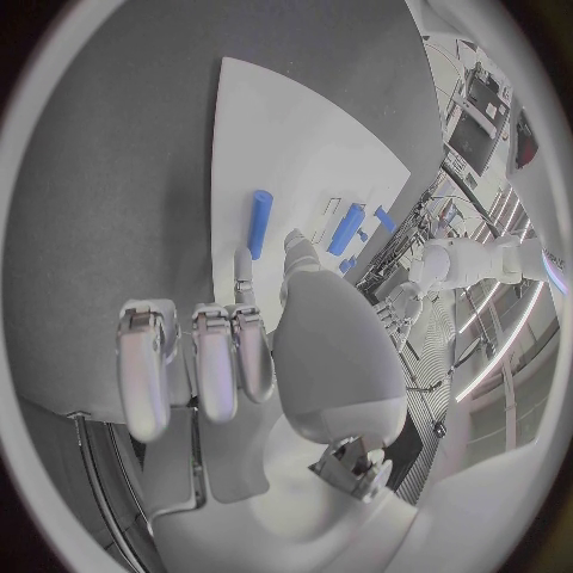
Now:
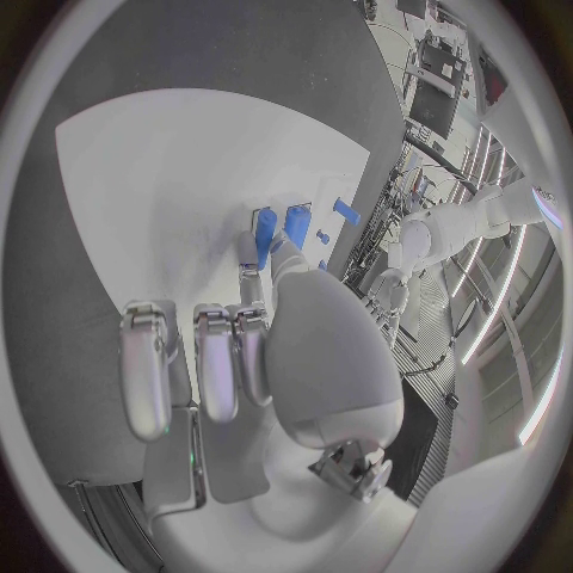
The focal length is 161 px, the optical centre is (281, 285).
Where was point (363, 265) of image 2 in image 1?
[381, 274]
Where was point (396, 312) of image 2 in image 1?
[409, 321]
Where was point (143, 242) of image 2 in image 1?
[252, 192]
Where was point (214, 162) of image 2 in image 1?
[316, 153]
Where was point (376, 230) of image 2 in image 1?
[400, 244]
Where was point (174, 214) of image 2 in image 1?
[281, 179]
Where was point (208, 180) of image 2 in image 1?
[308, 164]
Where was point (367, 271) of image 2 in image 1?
[384, 280]
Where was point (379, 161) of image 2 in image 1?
[415, 181]
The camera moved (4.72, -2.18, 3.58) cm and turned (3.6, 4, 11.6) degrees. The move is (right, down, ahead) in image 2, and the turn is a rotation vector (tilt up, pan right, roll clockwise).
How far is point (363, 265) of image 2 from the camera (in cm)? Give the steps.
Same point in image 1: (381, 274)
Lens distortion: too large to triangulate
Depth by eye ≈ 83.9 cm
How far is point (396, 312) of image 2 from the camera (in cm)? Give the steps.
Same point in image 1: (409, 321)
Lens distortion: too large to triangulate
Depth by eye ≈ 30.7 cm
